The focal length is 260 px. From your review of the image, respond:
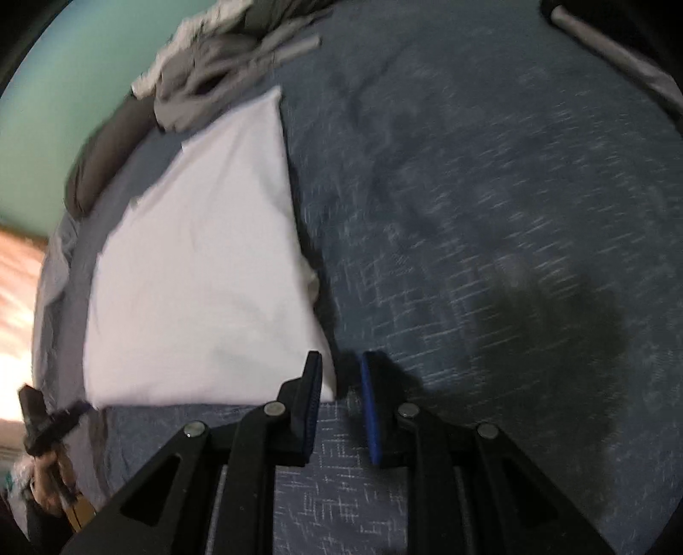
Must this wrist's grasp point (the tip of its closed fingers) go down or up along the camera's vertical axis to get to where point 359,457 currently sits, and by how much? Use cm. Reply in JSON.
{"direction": "down", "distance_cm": 4.5}

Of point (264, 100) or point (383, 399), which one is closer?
point (383, 399)

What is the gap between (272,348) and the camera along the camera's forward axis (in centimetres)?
14.5

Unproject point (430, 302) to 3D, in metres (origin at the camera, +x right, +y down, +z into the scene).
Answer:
(0.042, 0.005, 0.116)

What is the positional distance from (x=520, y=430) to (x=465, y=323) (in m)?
0.056

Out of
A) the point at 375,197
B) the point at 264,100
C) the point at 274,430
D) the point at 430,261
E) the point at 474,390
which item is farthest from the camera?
the point at 264,100

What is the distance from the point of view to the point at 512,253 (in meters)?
0.103

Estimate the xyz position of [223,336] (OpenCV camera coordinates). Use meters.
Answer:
(-0.079, 0.031, 0.165)

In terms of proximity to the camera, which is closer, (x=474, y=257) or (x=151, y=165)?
(x=474, y=257)

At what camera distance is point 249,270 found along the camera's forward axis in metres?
0.169

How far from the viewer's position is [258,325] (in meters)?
0.154

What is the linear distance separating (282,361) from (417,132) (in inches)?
6.57

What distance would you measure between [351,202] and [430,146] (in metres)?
0.064

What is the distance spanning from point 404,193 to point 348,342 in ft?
0.288

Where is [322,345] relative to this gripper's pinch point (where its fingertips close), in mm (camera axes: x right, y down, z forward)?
(-10, -8, 5)

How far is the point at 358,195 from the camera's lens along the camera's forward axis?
5.97 inches

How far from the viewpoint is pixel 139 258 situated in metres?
0.262

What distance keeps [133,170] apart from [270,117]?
57.9 cm

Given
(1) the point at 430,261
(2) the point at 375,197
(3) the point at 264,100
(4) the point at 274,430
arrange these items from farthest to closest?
1. (3) the point at 264,100
2. (2) the point at 375,197
3. (1) the point at 430,261
4. (4) the point at 274,430

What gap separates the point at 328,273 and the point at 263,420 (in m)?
0.091

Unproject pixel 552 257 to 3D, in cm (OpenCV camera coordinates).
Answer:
(10.0, -1.6, 9.1)

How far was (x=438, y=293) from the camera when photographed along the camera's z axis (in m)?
0.116

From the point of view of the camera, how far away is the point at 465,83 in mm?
137

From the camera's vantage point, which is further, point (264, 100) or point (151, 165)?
point (151, 165)

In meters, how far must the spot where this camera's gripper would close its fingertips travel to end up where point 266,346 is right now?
0.048

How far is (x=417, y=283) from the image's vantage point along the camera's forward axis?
0.122 metres

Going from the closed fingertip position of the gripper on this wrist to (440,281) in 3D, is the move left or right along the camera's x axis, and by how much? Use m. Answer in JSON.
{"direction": "right", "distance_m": 0.046}
